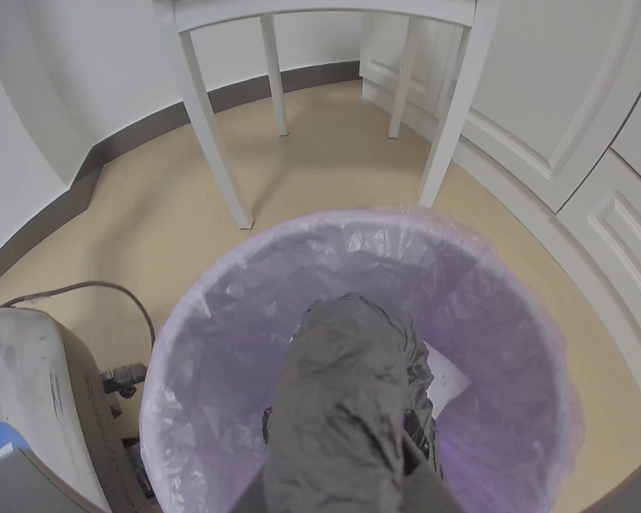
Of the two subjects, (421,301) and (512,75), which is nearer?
(421,301)

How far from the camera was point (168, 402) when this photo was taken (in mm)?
95

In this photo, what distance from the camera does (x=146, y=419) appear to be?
0.085 meters

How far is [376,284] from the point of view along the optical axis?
6.27 inches

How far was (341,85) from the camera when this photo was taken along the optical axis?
914 mm

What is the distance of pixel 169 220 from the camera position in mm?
508

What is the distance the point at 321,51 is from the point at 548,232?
1.028 metres

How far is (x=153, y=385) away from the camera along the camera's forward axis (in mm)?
96

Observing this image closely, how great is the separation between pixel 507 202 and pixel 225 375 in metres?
0.633

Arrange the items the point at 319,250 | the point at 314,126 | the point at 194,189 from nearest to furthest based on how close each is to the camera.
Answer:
the point at 319,250
the point at 194,189
the point at 314,126

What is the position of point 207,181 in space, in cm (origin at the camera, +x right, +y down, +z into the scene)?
(-29.7, -19.6, 57.8)

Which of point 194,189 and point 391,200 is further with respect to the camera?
point 194,189

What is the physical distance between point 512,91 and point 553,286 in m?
0.407

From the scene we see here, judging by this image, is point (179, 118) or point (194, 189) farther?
point (179, 118)

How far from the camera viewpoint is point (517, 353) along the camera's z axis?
105 mm

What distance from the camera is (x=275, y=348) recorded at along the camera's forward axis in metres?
0.174

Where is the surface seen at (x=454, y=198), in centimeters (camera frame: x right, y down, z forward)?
(30.9, -13.6, 49.1)

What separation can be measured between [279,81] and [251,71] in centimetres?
38.3

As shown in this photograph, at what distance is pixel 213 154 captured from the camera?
0.327 metres

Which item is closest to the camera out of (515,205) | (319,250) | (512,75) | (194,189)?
(319,250)

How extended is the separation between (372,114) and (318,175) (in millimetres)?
385

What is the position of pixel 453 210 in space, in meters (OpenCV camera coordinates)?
(0.293, -0.102, 0.469)

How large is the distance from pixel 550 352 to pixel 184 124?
1141 millimetres
